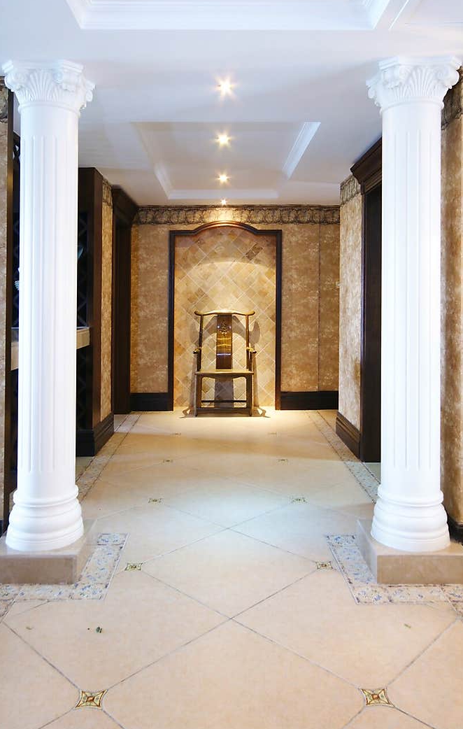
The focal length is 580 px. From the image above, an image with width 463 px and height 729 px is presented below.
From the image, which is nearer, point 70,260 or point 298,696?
point 298,696

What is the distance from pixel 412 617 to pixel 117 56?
9.74ft

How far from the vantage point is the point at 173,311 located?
749cm

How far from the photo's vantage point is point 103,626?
2.54 metres

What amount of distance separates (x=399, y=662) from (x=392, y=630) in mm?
226

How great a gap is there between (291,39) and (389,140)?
73cm

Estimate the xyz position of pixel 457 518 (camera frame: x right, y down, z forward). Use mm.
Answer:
(1202, 818, 3155)

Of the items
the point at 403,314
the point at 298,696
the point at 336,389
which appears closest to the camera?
the point at 298,696

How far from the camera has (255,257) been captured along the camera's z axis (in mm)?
7642

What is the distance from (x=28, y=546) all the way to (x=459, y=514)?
2.24 metres

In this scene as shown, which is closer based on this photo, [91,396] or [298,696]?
[298,696]

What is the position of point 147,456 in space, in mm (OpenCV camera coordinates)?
(-760, 824, 5282)

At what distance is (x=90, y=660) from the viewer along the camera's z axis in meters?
2.30

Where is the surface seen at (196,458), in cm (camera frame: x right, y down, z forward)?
(-31, 83, 522)

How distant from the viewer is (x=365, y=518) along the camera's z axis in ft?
11.5

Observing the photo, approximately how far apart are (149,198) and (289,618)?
17.5 feet

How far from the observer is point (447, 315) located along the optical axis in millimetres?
3195

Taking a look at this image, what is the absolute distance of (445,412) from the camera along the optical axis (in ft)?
10.8

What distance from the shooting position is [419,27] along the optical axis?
8.43 feet

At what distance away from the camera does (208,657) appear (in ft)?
7.60

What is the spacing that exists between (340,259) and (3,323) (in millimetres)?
3841

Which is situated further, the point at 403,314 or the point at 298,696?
the point at 403,314

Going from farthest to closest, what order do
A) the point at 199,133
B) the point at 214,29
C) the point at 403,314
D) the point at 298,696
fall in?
1. the point at 199,133
2. the point at 403,314
3. the point at 214,29
4. the point at 298,696
